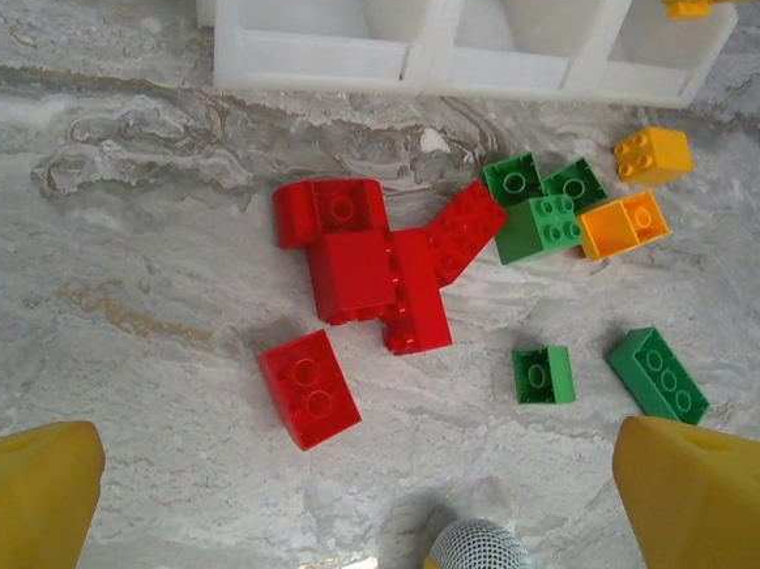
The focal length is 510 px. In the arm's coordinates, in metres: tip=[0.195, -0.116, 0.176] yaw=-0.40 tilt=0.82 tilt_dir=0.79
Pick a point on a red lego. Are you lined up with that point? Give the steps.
Red lego: pixel (303, 373)
Going straight down, the gripper lands at: (226, 428)
Error right in the image ≈ 0.031 m
Error up in the image ≈ 0.025 m
Image right, in the arm's axes = (cos(yaw), sin(yaw)) = (cos(-0.40), sin(-0.40)) = (0.921, -0.389)
Image up, in the arm's axes = (-sin(yaw), cos(yaw)) = (0.389, 0.921)
Move = error right × image right + error up × image up = 0.031 × (0.921, -0.389) + 0.025 × (0.389, 0.921) = (0.038, 0.011) m
New position = tip + move = (0.195, -0.116) + (0.038, 0.011) = (0.233, -0.105) m
Length of the move = √(0.038² + 0.011²) = 0.040 m
Lined up (within 0.02 m)? 0.040 ≥ 0.02, so no
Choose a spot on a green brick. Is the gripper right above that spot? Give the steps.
Green brick: pixel (645, 363)
Going straight down, the gripper lands at: (226, 428)
Error right in the image ≈ 0.254 m
Error up in the image ≈ 0.037 m
Image right, in the arm's axes = (cos(yaw), sin(yaw)) = (cos(-0.40), sin(-0.40)) = (0.921, -0.389)
Image up, in the arm's axes = (-sin(yaw), cos(yaw)) = (0.389, 0.921)
Move = error right × image right + error up × image up = 0.254 × (0.921, -0.389) + 0.037 × (0.389, 0.921) = (0.248, -0.065) m
New position = tip + move = (0.195, -0.116) + (0.248, -0.065) = (0.443, -0.181) m
Length of the move = √(0.248² + (-0.065)²) = 0.256 m
Lined up (within 0.02 m)? 0.256 ≥ 0.02, so no
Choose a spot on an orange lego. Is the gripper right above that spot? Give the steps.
Orange lego: pixel (653, 157)
Going straight down, the gripper lands at: (226, 428)
Error right in the image ≈ 0.282 m
Error up in the image ≈ 0.181 m
Image right, in the arm's axes = (cos(yaw), sin(yaw)) = (cos(-0.40), sin(-0.40)) = (0.921, -0.389)
Image up, in the arm's axes = (-sin(yaw), cos(yaw)) = (0.389, 0.921)
Move = error right × image right + error up × image up = 0.282 × (0.921, -0.389) + 0.181 × (0.389, 0.921) = (0.330, 0.057) m
New position = tip + move = (0.195, -0.116) + (0.330, 0.057) = (0.525, -0.059) m
Length of the move = √(0.330² + 0.057²) = 0.335 m
Lined up (within 0.02 m)? 0.335 ≥ 0.02, so no
